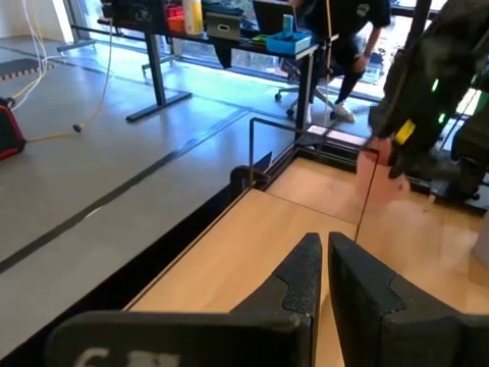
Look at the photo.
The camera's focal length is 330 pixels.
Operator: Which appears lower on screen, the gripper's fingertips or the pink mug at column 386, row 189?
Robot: The gripper's fingertips.
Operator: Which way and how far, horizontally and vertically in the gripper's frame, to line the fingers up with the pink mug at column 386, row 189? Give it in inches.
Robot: 5.6 inches right, 5.1 inches down.
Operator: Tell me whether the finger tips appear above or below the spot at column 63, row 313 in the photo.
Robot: Above.
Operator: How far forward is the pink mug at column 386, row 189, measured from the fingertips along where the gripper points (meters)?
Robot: ~0.403 meters.
